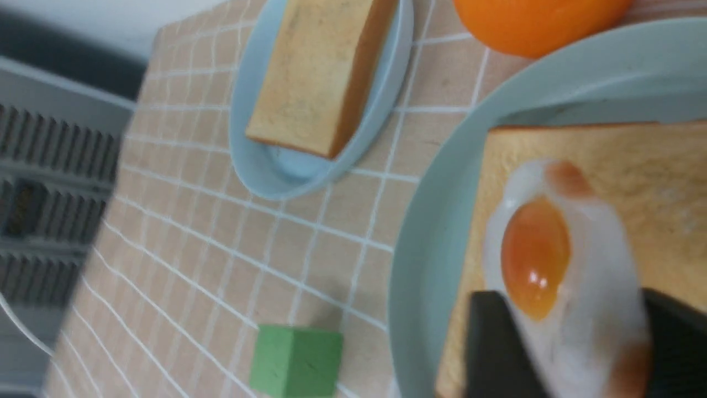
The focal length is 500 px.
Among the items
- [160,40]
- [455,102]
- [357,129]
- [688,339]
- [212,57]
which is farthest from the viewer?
[160,40]

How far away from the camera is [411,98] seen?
0.280 metres

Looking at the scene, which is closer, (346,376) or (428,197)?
(428,197)

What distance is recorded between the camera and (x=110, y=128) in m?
0.859

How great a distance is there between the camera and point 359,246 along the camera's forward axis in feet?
0.937

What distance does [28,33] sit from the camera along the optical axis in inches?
34.74

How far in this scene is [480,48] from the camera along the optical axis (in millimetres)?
251

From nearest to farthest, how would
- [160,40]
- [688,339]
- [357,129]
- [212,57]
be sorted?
[688,339], [357,129], [212,57], [160,40]

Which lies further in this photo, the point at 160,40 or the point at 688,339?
the point at 160,40

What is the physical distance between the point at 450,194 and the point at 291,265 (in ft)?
0.451

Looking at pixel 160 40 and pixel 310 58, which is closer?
pixel 310 58

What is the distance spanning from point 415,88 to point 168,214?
32.3 centimetres

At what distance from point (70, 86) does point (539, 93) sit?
837 millimetres

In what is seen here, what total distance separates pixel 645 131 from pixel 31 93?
889 mm

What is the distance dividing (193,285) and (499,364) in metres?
0.388

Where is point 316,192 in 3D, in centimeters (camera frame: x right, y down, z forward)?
(-3.1, -1.1, 32.7)

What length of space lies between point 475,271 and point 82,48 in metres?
0.965

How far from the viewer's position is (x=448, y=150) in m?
0.228

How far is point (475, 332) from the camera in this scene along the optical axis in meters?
0.090

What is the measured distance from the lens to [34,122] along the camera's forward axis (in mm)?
786

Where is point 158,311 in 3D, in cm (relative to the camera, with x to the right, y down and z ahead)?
(-19.2, 9.6, 46.8)

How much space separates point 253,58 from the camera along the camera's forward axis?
402 millimetres

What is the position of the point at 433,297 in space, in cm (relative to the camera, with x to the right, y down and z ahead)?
(3.2, 4.1, 23.3)
